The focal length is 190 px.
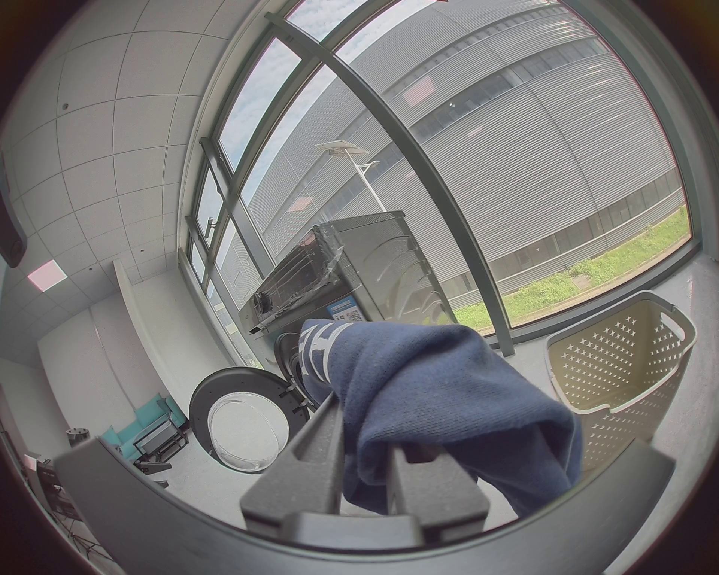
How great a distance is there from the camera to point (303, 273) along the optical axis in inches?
13.49

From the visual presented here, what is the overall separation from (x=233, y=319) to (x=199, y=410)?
98.22 inches

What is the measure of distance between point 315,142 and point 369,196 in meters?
0.557

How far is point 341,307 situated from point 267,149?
5.418 feet

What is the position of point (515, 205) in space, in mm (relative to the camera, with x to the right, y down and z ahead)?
(681, -358, 678)

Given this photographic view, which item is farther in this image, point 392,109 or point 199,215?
point 199,215

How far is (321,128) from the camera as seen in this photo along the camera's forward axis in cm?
101.0

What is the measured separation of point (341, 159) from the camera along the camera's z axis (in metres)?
1.035

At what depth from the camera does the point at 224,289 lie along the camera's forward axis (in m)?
2.584

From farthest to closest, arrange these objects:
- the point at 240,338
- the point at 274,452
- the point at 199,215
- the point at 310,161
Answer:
the point at 240,338, the point at 199,215, the point at 310,161, the point at 274,452

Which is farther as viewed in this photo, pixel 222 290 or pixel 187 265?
pixel 187 265

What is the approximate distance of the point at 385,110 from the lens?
2.215 ft

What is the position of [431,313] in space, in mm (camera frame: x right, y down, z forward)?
(182, 68, 481)

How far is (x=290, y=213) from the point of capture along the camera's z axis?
1416 millimetres

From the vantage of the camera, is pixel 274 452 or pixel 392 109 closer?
pixel 274 452

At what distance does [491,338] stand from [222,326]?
4.063m

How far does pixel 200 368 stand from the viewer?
9.701 ft

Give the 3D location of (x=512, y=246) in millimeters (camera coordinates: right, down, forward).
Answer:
(703, -185, 755)

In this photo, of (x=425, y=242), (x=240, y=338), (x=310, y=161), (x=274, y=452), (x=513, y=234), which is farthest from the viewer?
(x=240, y=338)

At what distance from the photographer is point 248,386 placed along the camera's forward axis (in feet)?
1.858

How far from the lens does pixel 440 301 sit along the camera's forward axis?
556mm

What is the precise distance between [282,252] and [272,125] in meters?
1.048

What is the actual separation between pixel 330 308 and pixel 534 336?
1043 mm
